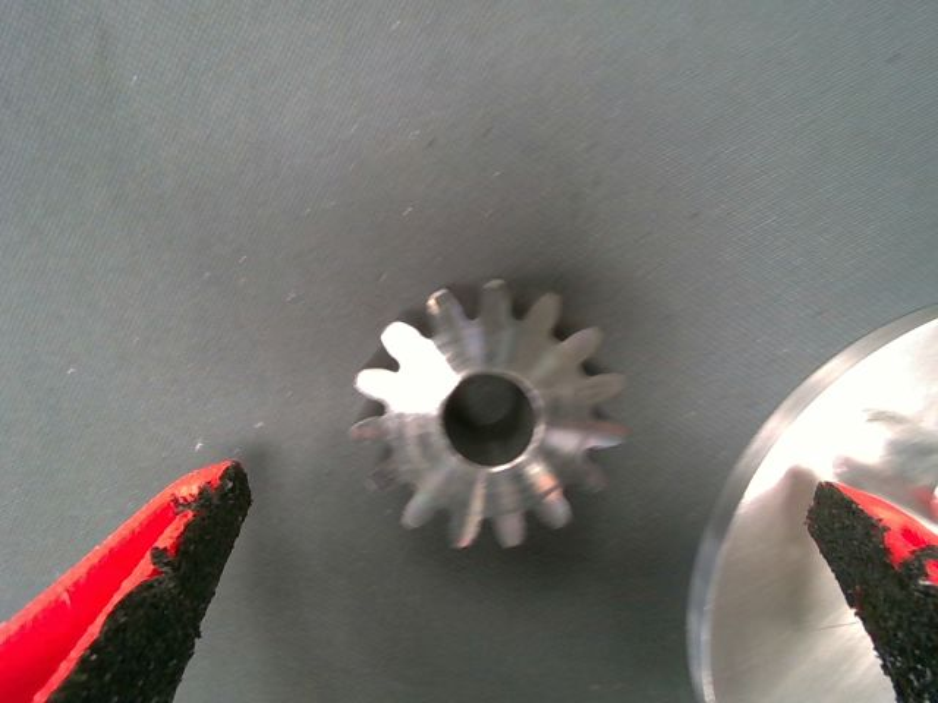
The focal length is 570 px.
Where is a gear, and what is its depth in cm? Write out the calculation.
Pixel: (490, 423)
Opposite edges: (376, 472), (580, 367)
Apparent span = √((580 - 376)² + (472 - 367)²) = 229 px
Actual span ≈ 4.3 cm
Distance from the camera = focal length · actual span / apparent span = 570 · 4.3 / 229 = 10.7 cm
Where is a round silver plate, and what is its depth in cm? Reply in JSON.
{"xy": [777, 636], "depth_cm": 12.3}
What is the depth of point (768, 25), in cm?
10.5
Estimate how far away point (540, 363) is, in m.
0.099
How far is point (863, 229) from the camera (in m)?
0.113
